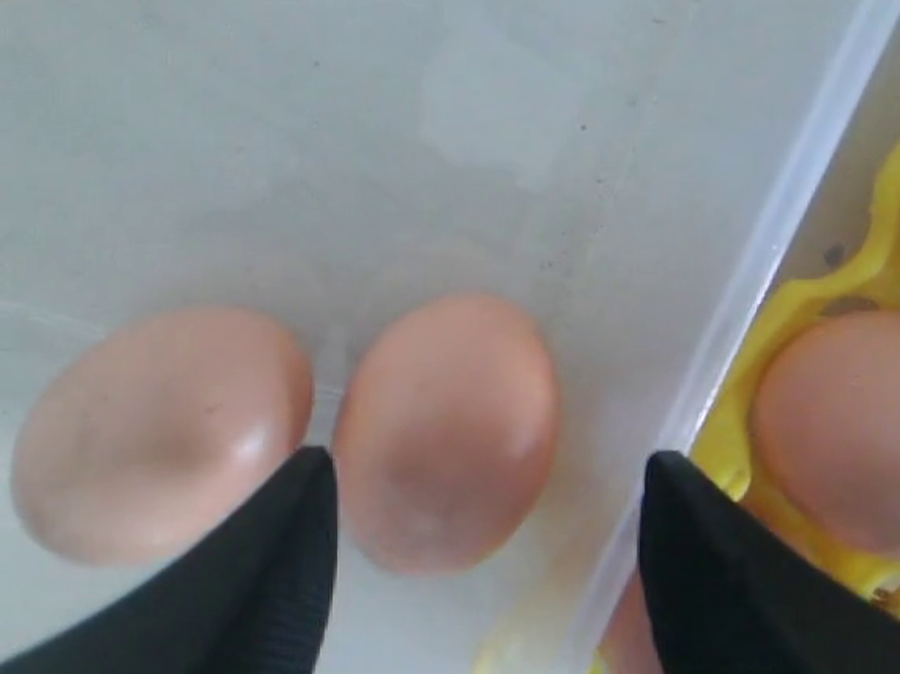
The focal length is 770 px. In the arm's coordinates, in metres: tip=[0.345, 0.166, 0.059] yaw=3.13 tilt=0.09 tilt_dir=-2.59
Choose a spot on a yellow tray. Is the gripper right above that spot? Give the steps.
Yellow tray: at (892, 257)
Spot straight below the gripper: (492, 469)
Gap right in the image ≈ 0.072 m
Gap up in the image ≈ 0.033 m
Image right, in the arm's axes = (cos(yaw), sin(yaw)) = (cos(3.13), sin(3.13)) = (-1.000, 0.012)
Image up, in the arm's axes = (-sin(yaw), cos(yaw)) = (-0.012, -1.000)
Move = gap right × image right + gap up × image up = 0.072 × (-1.000, 0.012) + 0.033 × (-0.012, -1.000) = (-0.072, -0.032) m
Goal = tip + move = (0.345, 0.166) + (-0.072, -0.032) = (0.273, 0.134) m
Distance to move = √((-0.072)² + (-0.032)²) = 0.079 m
Lined up (within 0.02 m)? 0.079 ≥ 0.02, so no
